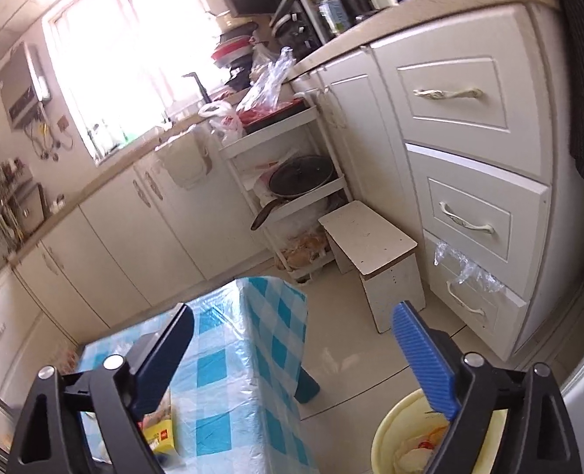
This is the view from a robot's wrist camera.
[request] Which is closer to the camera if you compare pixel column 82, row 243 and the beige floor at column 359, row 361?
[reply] The beige floor at column 359, row 361
